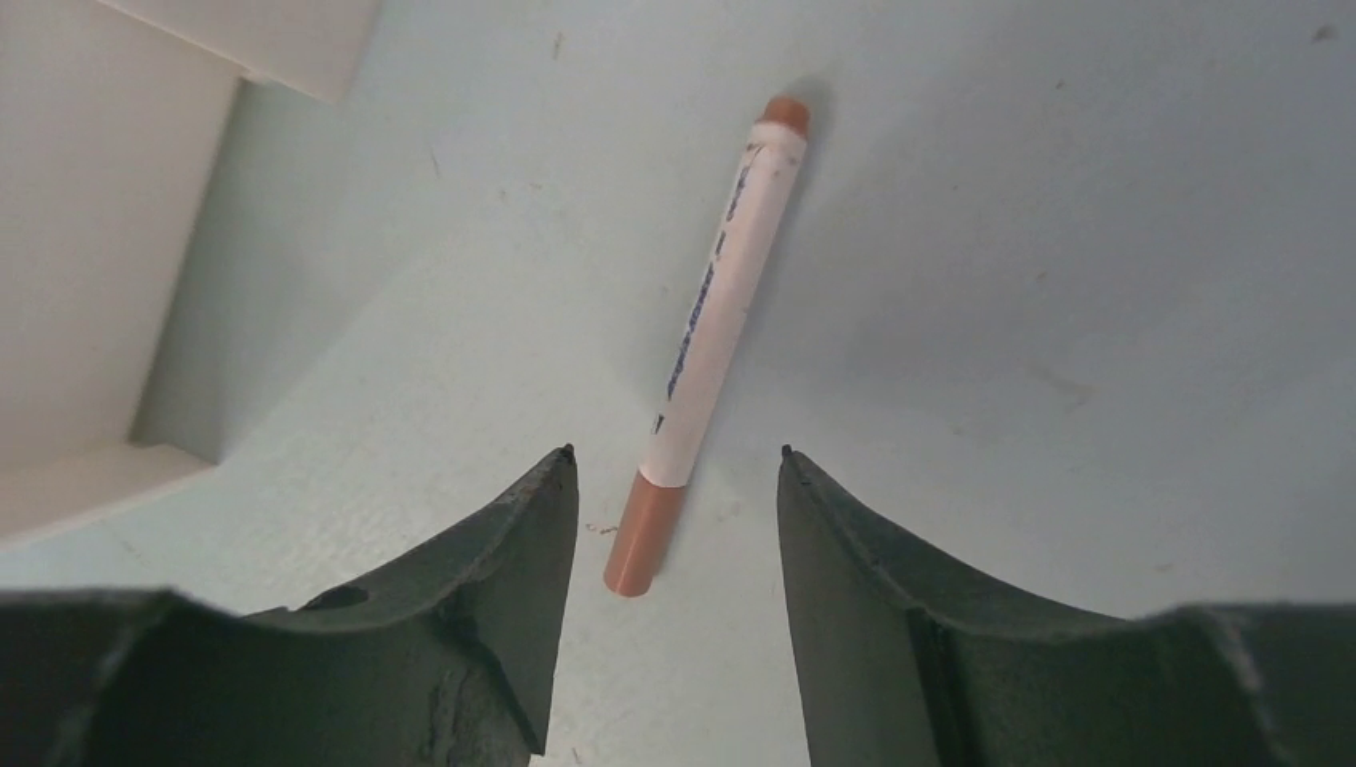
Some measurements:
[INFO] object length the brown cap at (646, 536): 2.9 cm.
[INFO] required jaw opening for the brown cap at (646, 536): 1.3 cm.
